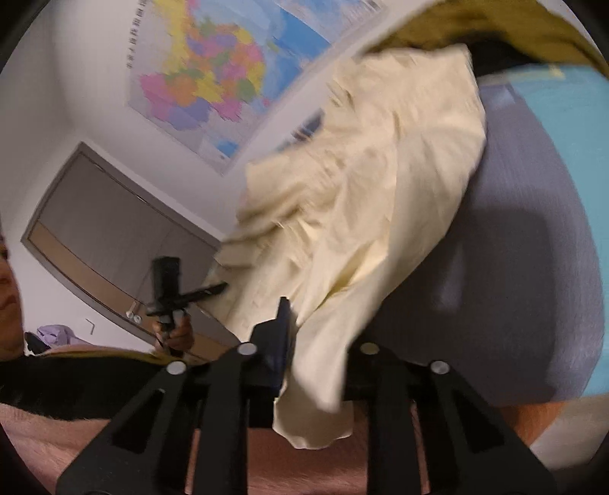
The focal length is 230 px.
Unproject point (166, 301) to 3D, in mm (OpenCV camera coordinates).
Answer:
(-259, 96, 375)

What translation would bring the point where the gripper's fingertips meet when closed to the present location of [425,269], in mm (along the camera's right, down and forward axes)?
(81, -23, 18)

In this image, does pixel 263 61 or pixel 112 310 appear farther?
pixel 112 310

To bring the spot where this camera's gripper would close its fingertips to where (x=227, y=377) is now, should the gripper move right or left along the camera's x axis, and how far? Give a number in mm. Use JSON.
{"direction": "left", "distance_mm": 26}

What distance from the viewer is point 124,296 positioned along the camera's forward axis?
130.9 cm

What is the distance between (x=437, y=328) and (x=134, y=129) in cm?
137.9

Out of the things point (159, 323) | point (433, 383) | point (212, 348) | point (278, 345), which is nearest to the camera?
point (433, 383)

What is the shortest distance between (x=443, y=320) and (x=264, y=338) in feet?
0.346

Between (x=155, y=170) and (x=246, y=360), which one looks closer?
(x=246, y=360)

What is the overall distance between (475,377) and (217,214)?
1.508 metres

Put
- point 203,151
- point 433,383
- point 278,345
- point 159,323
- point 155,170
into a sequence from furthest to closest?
point 155,170
point 203,151
point 159,323
point 278,345
point 433,383

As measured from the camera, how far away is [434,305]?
13.1 cm

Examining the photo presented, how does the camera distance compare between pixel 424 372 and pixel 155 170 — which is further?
pixel 155 170

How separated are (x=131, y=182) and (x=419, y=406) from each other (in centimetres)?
190.9

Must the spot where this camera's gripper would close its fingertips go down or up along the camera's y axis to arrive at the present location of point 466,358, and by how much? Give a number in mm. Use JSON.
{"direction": "down", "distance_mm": 22}

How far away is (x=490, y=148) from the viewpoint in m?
0.142

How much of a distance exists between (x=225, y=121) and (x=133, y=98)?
513 mm

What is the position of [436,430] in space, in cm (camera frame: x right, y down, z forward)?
(3.8, 5.3, 4.6)

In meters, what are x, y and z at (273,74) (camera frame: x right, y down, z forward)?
(-0.085, -0.455, 0.483)

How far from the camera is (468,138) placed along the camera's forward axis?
14.7 centimetres

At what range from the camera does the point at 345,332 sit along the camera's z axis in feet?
0.270

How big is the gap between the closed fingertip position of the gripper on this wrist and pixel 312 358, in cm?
4.8

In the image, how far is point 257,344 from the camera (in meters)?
0.085

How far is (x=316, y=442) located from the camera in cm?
8.1

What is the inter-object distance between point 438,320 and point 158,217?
1769mm

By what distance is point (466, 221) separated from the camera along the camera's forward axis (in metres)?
0.135

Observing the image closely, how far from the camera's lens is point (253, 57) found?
444 mm
